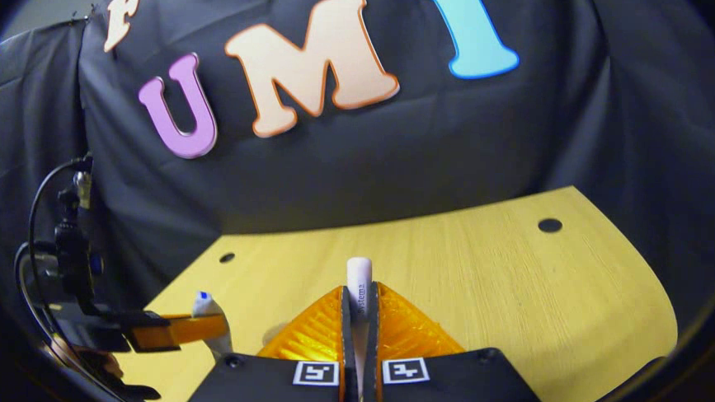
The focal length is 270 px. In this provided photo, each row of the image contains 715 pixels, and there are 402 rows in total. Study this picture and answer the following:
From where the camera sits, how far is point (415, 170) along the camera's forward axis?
1.984 ft

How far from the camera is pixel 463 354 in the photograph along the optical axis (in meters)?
0.07

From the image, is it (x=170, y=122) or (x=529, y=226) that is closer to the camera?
(x=529, y=226)

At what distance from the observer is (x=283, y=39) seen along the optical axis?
48.1 centimetres

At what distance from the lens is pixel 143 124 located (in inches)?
19.95

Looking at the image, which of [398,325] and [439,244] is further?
[439,244]

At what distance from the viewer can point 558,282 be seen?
0.32 m

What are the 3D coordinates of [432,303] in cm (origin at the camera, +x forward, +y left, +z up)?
(39.3, -12.1, -19.4)

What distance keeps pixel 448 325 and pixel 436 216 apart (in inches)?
13.44

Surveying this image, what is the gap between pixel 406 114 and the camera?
1.782ft

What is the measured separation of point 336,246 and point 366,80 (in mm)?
442

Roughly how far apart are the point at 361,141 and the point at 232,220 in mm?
487

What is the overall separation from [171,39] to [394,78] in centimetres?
60.1

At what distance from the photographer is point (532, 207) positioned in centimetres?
52.1

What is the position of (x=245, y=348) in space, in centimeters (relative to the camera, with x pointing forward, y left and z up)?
(37.4, 19.8, -30.9)

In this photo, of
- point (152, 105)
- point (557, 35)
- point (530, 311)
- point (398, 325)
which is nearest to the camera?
point (398, 325)

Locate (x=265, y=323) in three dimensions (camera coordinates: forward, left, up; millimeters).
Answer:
(432, 171, -268)

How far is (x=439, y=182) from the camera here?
612mm

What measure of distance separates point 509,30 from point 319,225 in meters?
0.74

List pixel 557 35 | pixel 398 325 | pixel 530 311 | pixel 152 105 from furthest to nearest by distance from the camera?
pixel 152 105 → pixel 557 35 → pixel 530 311 → pixel 398 325

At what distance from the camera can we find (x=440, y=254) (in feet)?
1.64

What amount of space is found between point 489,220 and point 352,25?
1.905ft
